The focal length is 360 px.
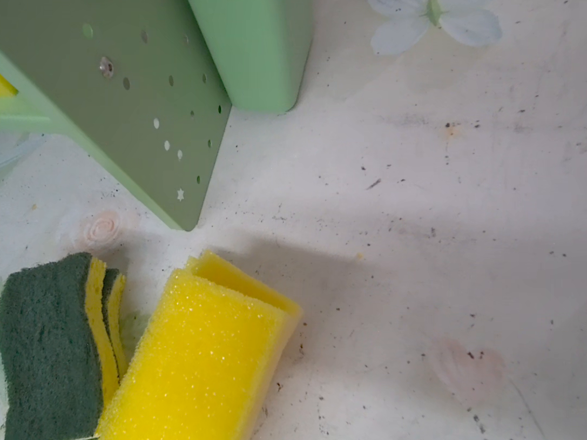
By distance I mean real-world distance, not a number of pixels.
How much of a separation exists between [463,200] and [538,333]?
0.08m

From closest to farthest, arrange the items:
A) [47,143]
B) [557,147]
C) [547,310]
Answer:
[547,310] < [557,147] < [47,143]

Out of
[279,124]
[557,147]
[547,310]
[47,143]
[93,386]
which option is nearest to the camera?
[93,386]

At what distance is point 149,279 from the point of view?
26.8 cm

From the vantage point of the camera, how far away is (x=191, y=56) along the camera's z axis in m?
0.26

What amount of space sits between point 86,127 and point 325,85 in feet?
0.64

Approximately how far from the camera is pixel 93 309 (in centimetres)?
22.3

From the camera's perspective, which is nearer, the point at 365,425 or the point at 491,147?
the point at 365,425

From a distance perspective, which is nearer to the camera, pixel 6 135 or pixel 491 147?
pixel 491 147

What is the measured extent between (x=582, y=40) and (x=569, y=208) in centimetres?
11.7

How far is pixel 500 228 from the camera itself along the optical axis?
0.787 ft

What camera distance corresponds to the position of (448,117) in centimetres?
27.9

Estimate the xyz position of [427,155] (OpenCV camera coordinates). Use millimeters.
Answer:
(89, -38, 269)

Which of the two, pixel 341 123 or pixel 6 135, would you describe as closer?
pixel 341 123

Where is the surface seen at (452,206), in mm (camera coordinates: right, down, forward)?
(100, -6, 251)

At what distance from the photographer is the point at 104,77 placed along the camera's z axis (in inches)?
7.18

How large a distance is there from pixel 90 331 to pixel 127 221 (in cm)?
10.7

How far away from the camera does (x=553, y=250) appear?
230 millimetres

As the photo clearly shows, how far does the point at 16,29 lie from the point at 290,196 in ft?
0.59

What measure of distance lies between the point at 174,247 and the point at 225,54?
133mm

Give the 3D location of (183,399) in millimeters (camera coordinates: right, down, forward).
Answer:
(-54, 82, 163)

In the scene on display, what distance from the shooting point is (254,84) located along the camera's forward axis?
276 millimetres

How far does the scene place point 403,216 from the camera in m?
0.25
